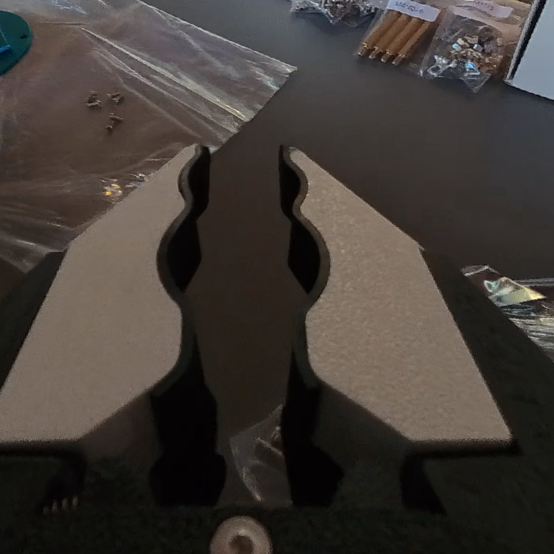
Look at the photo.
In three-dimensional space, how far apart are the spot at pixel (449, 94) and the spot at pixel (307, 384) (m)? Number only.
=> 0.225
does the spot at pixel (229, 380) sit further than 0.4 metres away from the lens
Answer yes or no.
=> no
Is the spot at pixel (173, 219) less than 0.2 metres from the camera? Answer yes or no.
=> yes
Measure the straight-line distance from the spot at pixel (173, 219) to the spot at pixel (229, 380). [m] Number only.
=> 0.098
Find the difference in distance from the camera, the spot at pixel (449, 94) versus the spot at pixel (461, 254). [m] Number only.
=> 0.044
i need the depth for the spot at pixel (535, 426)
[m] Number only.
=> 0.070
